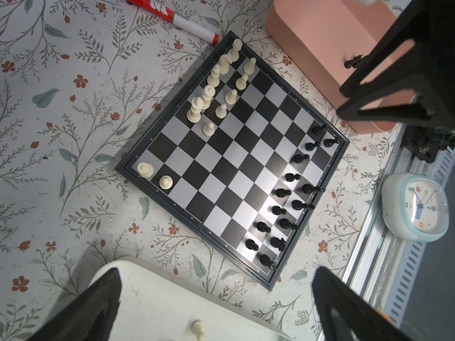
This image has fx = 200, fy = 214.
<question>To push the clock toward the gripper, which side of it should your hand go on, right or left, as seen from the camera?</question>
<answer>right</answer>
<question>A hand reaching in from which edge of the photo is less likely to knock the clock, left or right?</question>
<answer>left</answer>
